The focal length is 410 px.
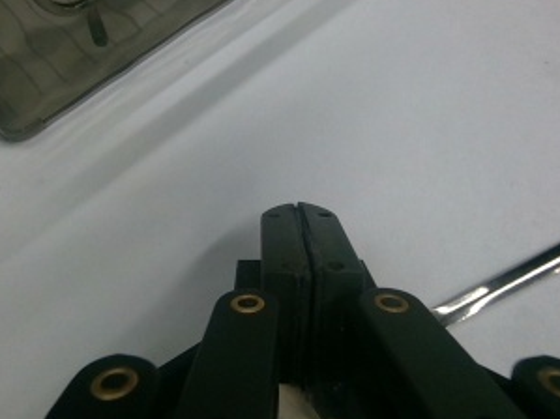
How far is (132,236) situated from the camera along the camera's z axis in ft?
0.390

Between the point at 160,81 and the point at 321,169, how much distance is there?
64mm

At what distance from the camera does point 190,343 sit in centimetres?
10.9

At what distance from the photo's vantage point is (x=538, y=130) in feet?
0.450

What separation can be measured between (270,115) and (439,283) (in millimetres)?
74

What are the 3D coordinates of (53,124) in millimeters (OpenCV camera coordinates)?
(-76, -28, 131)

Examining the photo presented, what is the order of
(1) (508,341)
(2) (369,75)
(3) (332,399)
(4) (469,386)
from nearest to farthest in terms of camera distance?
(4) (469,386) < (3) (332,399) < (1) (508,341) < (2) (369,75)

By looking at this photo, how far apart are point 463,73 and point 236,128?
0.266 feet

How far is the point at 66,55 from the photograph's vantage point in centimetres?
11.6

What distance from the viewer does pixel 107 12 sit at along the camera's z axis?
0.382 feet

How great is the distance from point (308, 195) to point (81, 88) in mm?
81

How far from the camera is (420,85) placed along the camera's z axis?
0.142 m

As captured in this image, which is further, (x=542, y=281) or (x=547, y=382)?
(x=542, y=281)

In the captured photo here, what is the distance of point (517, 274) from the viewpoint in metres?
0.120

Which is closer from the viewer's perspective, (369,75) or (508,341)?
(508,341)

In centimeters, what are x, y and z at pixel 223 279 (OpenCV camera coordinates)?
(-1.6, 2.0, 11.6)

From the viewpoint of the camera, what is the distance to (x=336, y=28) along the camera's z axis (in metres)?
0.150
